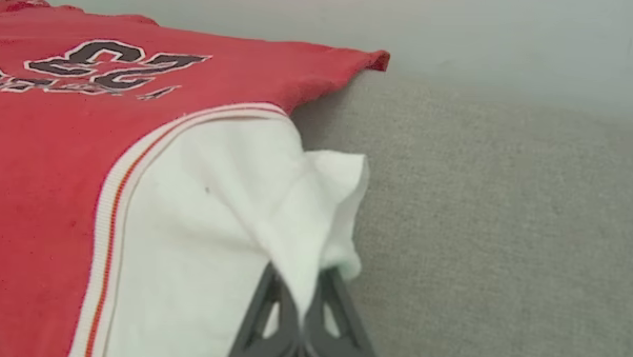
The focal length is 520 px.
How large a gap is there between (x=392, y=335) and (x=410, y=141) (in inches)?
5.13

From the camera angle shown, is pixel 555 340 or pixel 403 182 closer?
pixel 555 340

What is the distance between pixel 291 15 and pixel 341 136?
26.8 cm

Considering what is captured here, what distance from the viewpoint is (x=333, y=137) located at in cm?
30.6

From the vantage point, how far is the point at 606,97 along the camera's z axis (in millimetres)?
488

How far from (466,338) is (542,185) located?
0.111 m

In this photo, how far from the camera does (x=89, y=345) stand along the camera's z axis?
0.153 metres

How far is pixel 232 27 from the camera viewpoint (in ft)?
1.854

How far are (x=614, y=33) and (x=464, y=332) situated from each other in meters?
0.351

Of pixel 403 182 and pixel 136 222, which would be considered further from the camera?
pixel 403 182

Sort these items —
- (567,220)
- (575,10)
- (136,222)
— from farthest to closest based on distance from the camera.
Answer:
(575,10) → (567,220) → (136,222)

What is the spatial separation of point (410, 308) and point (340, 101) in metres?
0.158

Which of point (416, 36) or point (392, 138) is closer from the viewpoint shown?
point (392, 138)

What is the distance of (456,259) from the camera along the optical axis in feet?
0.798

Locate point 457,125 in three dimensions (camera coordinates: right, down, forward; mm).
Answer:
(86, -32, 325)

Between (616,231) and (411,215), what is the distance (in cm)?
10.4

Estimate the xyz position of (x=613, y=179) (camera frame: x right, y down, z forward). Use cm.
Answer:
(16.4, 0.1, 29.2)

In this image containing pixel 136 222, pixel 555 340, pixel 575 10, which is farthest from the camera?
pixel 575 10

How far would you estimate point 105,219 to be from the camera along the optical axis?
0.550 ft

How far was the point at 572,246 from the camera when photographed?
252 millimetres

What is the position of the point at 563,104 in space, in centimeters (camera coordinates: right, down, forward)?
(23.1, -6.8, 50.4)

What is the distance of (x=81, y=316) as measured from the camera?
15.8cm

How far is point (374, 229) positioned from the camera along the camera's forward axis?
0.255 metres
